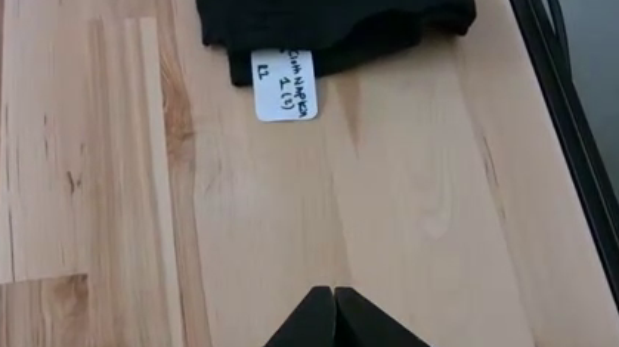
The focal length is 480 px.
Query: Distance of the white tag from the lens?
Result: The white tag sits about 276 mm away.
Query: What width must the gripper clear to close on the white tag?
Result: Something like 36 mm.
